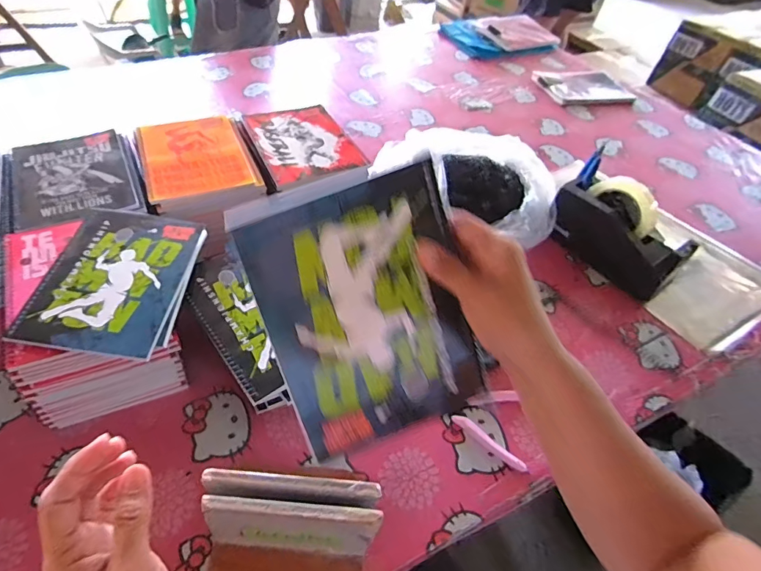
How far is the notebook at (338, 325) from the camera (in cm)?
32.0
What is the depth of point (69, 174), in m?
0.618
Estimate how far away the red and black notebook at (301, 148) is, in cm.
72.0
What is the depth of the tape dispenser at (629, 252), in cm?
68.8
